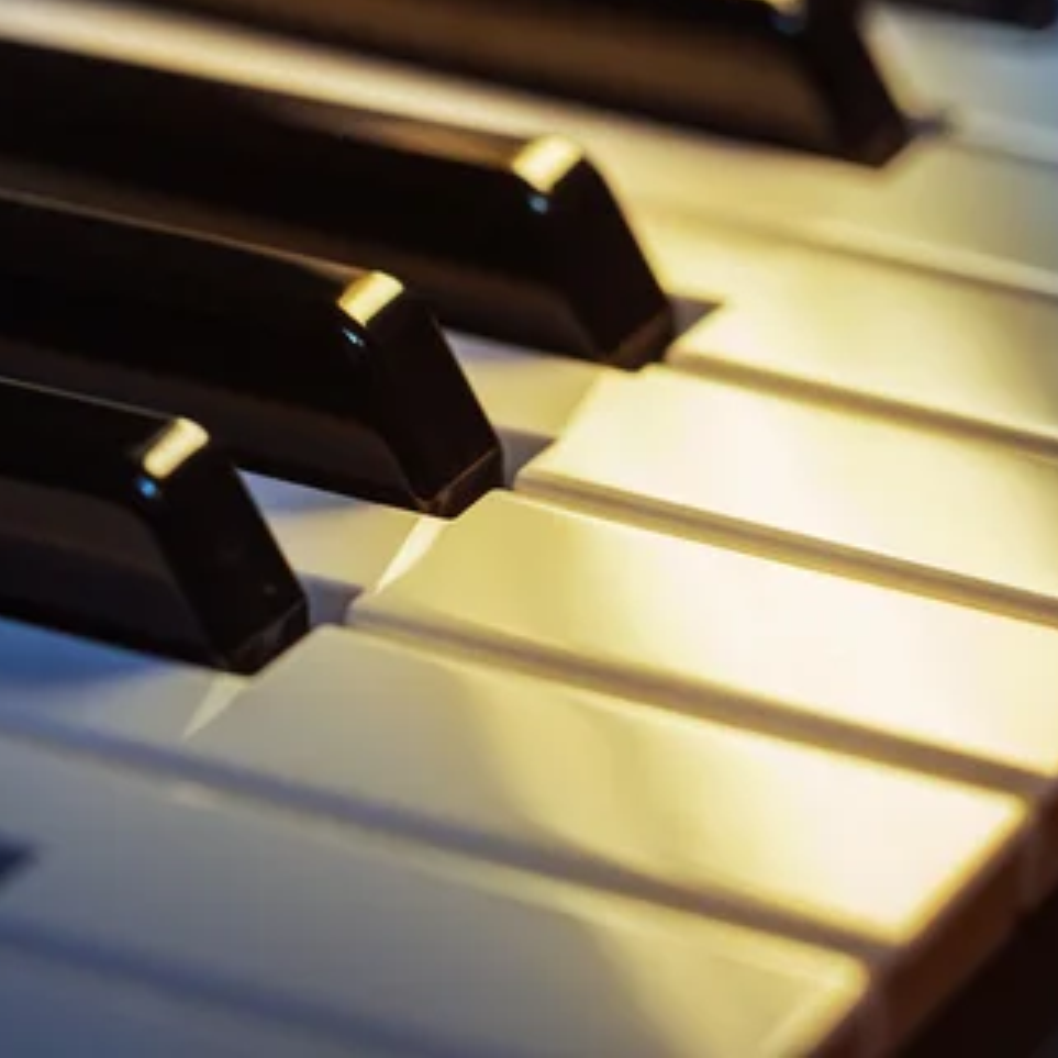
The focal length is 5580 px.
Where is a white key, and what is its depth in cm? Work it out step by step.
Location: (637, 802)
Opposite edges: (235, 703), (1013, 901)
Apparent size = √((1013 - 235)² + (901 - 703)²) = 803 px
Actual size ≈ 4.7 cm
Depth = focal length × actual size / apparent size = 5580 × 4.7 / 803 = 32.7 cm
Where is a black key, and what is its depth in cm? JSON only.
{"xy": [143, 149], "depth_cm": 39.9}
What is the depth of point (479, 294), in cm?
38.4
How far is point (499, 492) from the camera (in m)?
0.361
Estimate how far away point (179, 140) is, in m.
0.398
